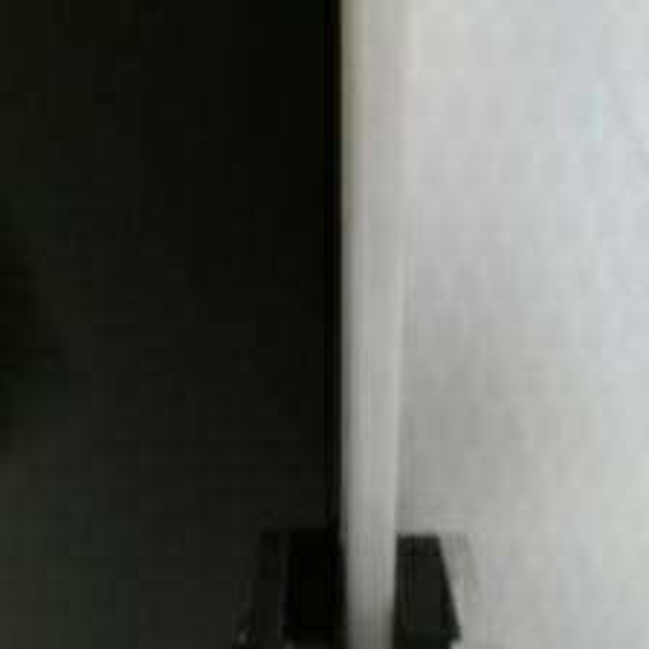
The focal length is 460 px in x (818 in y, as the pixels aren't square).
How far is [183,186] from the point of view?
0.087m

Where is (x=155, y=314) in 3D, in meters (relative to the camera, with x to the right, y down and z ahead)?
(-0.035, -0.001, 0.093)

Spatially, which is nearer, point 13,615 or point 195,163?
point 195,163

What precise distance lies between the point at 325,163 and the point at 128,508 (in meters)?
0.062

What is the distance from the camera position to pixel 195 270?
91 mm

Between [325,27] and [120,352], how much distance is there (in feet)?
0.183

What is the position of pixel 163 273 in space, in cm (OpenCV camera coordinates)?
(-3.3, -0.5, 9.1)

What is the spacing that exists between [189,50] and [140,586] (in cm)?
7.0

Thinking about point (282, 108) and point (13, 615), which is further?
point (13, 615)

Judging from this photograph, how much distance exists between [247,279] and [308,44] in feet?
0.092

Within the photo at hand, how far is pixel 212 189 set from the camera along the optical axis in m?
0.087

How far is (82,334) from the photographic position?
94mm

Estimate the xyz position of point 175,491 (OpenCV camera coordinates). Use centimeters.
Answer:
(-3.4, 2.1, 10.2)

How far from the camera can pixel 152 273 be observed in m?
0.091

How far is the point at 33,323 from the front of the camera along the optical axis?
0.094 meters

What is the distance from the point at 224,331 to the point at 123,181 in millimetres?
25

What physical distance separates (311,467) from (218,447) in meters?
0.020

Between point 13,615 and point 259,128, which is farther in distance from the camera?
point 13,615

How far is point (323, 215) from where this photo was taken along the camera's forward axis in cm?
8.8

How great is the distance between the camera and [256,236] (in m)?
0.089

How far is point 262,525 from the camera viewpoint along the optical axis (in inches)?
4.08
